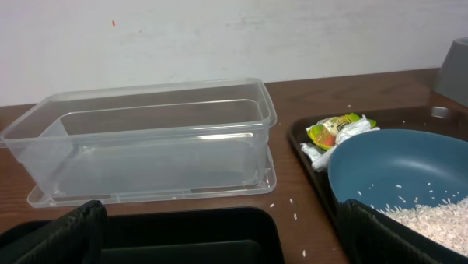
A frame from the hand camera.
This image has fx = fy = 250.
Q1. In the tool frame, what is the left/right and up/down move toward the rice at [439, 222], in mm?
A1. The alignment correction needed for the rice at [439, 222] in the gripper frame is 223 mm right and 129 mm down.

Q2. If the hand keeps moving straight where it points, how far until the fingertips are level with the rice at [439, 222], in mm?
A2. Roughly 115 mm.

